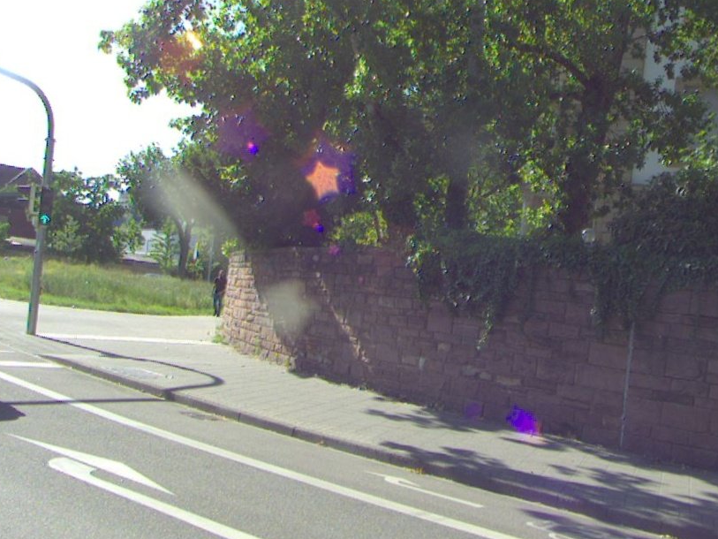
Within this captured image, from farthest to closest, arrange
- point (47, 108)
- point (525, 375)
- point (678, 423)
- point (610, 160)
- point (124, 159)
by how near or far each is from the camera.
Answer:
point (124, 159)
point (47, 108)
point (610, 160)
point (525, 375)
point (678, 423)

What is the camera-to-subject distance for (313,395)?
13.7 metres

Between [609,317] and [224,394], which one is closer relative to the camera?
[609,317]

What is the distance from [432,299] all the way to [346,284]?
2.49 metres

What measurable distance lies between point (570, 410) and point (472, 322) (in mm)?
2151

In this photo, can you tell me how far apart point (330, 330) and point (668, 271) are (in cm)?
708

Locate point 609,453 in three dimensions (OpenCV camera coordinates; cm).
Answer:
(317, 223, 1079)

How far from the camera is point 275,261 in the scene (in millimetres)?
18946

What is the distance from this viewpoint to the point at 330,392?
14.2 metres

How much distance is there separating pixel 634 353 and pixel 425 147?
16.3 ft

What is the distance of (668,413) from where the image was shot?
1064 centimetres

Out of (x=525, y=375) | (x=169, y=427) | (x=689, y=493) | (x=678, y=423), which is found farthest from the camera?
(x=525, y=375)

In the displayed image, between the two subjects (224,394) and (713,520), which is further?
(224,394)

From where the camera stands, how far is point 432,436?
10.9m

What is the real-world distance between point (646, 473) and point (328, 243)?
36.8 ft

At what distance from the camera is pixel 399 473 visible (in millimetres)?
8881

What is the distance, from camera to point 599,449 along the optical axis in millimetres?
11056

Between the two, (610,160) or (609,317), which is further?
(610,160)

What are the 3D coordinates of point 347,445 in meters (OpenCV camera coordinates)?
(-0.13, 1.94, 9.85)

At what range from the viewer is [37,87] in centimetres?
1904

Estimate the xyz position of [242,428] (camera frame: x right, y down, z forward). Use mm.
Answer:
(-1406, 1866, 10544)

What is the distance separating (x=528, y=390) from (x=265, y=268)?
29.2ft

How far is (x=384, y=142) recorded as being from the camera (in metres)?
15.5
